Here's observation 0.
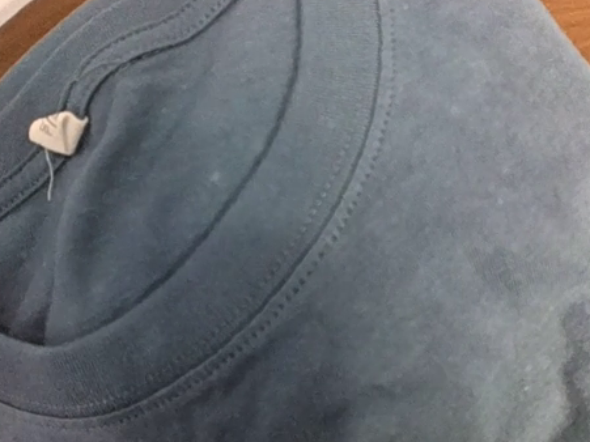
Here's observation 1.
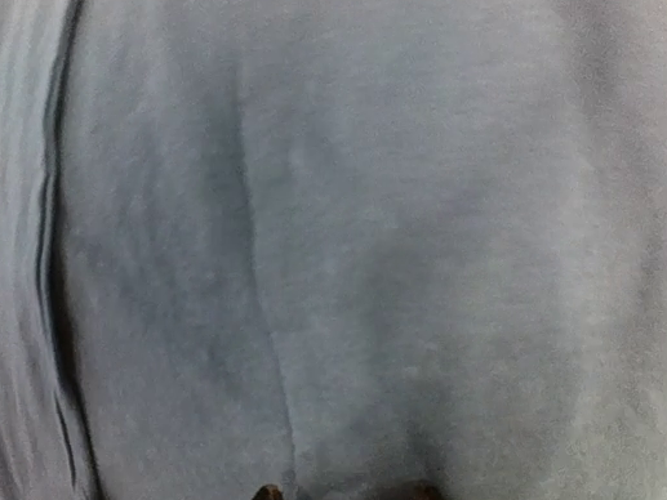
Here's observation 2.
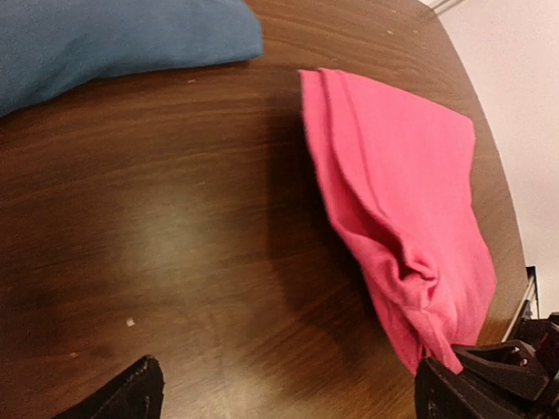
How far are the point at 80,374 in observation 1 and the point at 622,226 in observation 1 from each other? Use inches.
Roughly 5.9 inches.

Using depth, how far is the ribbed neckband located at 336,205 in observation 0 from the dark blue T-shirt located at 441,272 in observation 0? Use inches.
Roughly 1.1 inches.

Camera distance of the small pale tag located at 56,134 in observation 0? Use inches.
Roughly 4.3 inches.

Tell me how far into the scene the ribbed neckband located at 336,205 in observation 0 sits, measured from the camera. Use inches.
Roughly 3.8 inches.

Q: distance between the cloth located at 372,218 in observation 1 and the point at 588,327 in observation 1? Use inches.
Roughly 2.0 inches.

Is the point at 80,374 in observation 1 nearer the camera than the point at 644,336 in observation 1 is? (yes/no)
No.

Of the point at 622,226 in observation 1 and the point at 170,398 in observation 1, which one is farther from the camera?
The point at 170,398 in observation 1.

